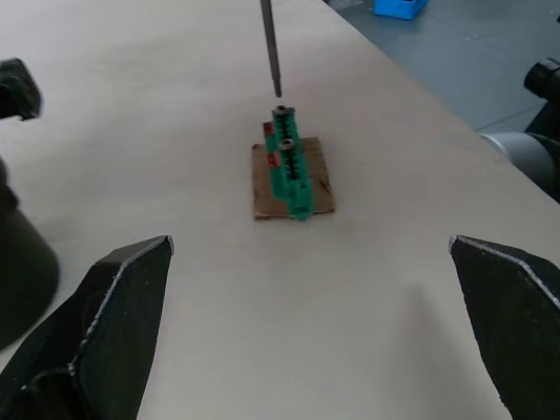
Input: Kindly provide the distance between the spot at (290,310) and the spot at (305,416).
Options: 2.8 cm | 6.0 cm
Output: 2.8 cm
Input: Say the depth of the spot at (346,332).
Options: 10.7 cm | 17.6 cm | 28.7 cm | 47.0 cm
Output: 10.7 cm
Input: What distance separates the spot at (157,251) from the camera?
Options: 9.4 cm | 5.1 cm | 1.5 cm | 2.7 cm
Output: 9.4 cm
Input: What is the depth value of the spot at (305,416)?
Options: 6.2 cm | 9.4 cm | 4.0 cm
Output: 9.4 cm
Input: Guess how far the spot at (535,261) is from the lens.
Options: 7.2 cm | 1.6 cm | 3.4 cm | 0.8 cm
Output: 7.2 cm
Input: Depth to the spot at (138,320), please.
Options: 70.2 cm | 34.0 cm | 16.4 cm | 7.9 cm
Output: 7.9 cm
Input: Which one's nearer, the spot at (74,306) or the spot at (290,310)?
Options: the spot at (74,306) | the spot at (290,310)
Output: the spot at (74,306)
